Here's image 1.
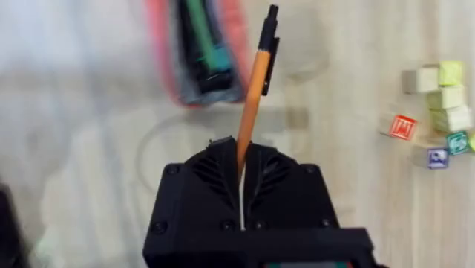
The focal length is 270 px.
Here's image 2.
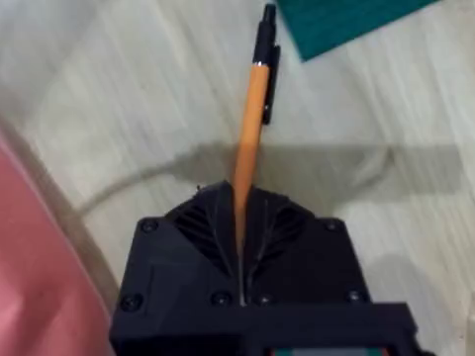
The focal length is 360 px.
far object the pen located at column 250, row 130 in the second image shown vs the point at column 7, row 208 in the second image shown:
pen located at column 250, row 130 in the second image shown
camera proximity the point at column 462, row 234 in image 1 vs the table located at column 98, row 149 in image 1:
table located at column 98, row 149 in image 1
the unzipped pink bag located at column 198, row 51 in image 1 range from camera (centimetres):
32.1
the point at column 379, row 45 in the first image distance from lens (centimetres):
37.3
